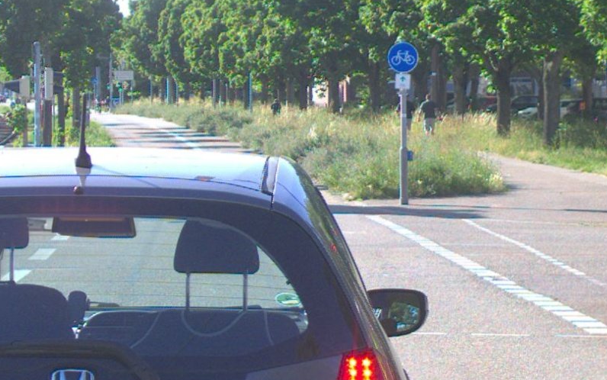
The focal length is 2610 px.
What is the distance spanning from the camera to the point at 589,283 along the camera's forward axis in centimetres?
2907

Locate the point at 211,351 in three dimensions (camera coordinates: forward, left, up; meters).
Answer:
(7.17, 0.25, -0.44)

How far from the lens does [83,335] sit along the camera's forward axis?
24.2 ft

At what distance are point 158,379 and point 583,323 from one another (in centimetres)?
1624

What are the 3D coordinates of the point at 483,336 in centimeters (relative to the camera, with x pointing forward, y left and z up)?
(2132, -147, -119)

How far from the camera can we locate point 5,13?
6730 centimetres

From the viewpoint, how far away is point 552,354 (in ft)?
65.6

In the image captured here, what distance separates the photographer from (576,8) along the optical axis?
66227 mm

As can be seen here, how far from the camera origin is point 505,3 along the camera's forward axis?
75.7 m

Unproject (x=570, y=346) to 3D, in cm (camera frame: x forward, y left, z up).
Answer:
(2067, -211, -122)

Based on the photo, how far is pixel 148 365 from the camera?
7.41 meters

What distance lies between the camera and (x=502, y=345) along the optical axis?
67.5 feet

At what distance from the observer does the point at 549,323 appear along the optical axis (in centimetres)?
2314
